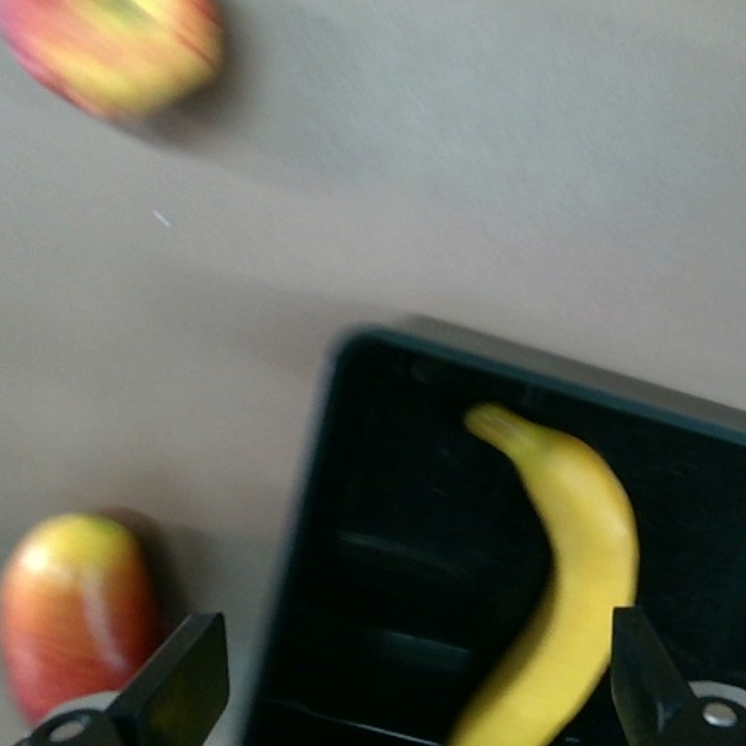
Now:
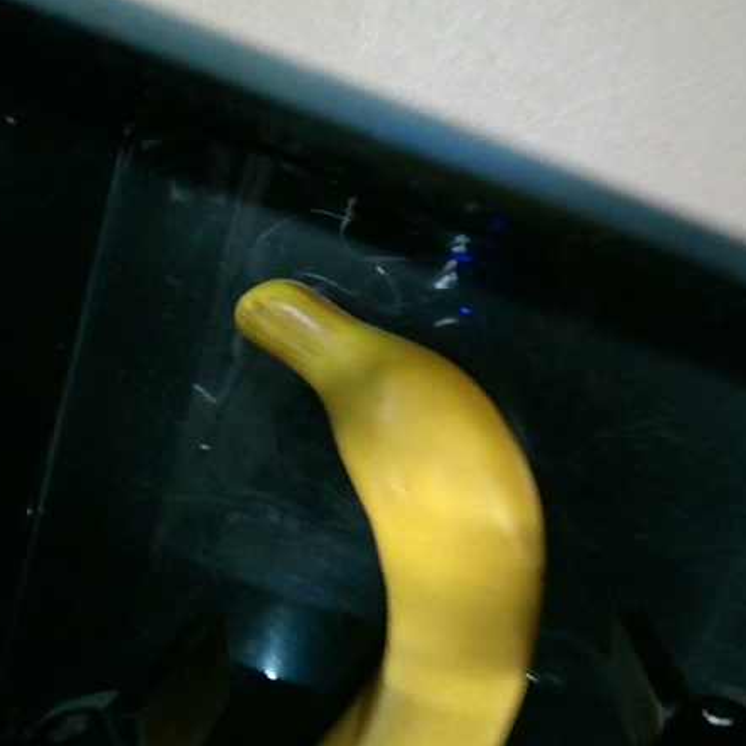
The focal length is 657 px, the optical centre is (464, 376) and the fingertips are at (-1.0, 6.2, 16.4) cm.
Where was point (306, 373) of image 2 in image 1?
[505, 450]
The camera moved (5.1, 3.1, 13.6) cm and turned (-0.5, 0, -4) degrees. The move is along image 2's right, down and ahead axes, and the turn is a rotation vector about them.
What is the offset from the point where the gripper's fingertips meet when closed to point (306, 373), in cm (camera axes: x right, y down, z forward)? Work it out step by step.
Match in image 1: (505, 450)
Lens distortion: small
Without the rotation = (505, 450) rotated by (0.5, 0, 4) degrees = (500, 447)
Disparity in x = 500 - 306 = 194 px
Pixels from centre = 500 - 464 = 36 px
Depth = (focal length * move right - pixels from centre * move ahead) / disparity = (657 * 5.1 - 36 * 13.6) / 194 = (3350.7 - 489.6) / 194 = 2861.1 / 194 = 14.7 cm
Right of the camera = (x - centre x) * depth / focal length = (306 - 464) * 14.7 / 657 = -3.5 cm
Down from the camera = (y - centre y) * depth / focal length = (373 - 376) * 14.7 / 657 = -0.1 cm
From the fingertips = (right, down, depth) - fingertips = (-3.5, -0.1, 14.7) - (-1.0, 6.2, 16.4) = (-2.5, -6.3, -1.7) cm
Would the fingertips close on that exact spot? no
